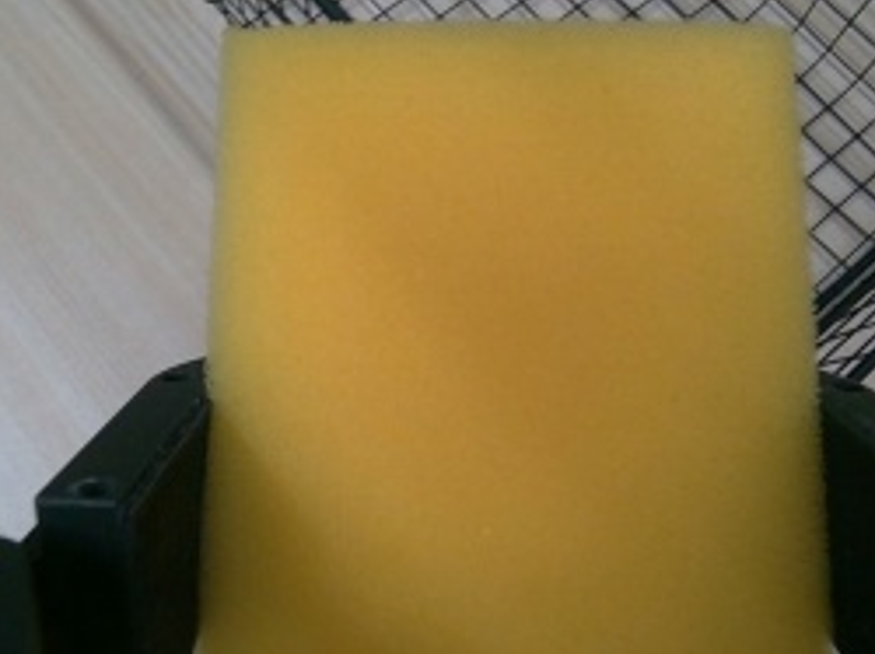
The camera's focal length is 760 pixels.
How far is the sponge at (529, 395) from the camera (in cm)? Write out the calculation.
True size: about 6.4 cm
Endpoints: (211, 395), (813, 395)
Size in the image = 813 - 211 = 602 px
Distance = focal length * true size / size in the image = 760 * 6.4 / 602 = 8.1 cm
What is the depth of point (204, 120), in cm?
24.0
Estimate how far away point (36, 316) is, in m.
0.22
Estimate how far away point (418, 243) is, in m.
0.08
